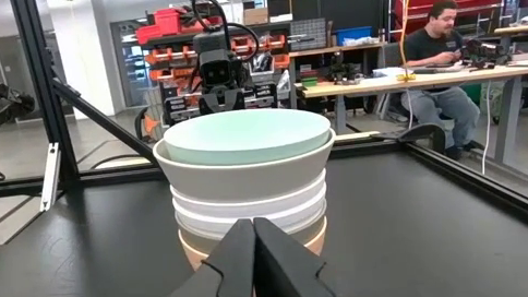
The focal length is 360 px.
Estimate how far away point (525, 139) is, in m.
3.15
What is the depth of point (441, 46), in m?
2.64
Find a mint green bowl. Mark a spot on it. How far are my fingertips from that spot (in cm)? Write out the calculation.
Where the fingertips would meet: pixel (250, 233), depth ≈ 10.9 cm
Mint green bowl: pixel (208, 147), depth ≈ 27.9 cm
Forward = object depth − fingertip depth = 27.9 − 10.9 = 17.0 cm
Right of the fingertips ≈ -1.6 cm
Down from the fingertips ≈ -3.8 cm
Total distance = √(forward² + right² + down²) = √(17.0² + (-1.6)² + (-3.8)²) = 17.5 cm
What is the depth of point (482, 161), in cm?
272.9
